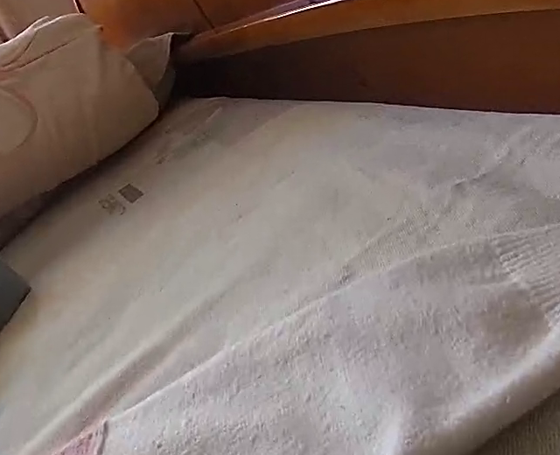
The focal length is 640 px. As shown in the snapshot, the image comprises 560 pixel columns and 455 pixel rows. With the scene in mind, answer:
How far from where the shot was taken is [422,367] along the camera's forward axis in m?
0.182

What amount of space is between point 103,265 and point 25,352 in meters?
0.085

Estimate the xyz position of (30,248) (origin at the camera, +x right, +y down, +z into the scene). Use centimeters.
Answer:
(-25.0, 1.7, 62.4)

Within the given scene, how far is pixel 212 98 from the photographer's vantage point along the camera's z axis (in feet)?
2.474

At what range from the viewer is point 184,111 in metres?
0.751

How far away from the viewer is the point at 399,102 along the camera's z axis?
1.385ft

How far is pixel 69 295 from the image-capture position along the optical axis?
435 millimetres

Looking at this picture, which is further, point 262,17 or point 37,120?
point 37,120

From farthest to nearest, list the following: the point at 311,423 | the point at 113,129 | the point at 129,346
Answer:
the point at 113,129, the point at 129,346, the point at 311,423

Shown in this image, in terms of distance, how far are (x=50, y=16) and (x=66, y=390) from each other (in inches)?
86.08

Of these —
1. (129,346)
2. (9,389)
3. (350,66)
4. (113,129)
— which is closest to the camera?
(129,346)

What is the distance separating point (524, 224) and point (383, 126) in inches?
6.99

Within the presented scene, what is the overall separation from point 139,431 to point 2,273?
1.000ft

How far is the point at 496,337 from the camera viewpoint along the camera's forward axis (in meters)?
0.176

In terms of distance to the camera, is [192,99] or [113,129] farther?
[192,99]

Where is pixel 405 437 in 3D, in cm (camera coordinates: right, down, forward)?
(3.2, 5.2, 15.6)

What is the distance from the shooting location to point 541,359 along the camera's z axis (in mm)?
150

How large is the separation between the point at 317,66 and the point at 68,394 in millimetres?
310

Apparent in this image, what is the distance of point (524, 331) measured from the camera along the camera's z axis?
0.558 feet

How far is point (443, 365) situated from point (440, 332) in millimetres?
15

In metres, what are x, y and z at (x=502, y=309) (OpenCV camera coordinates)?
(0.066, 0.022, 0.184)

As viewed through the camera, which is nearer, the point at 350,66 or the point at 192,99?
the point at 350,66

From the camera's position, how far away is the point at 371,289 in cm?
22.9
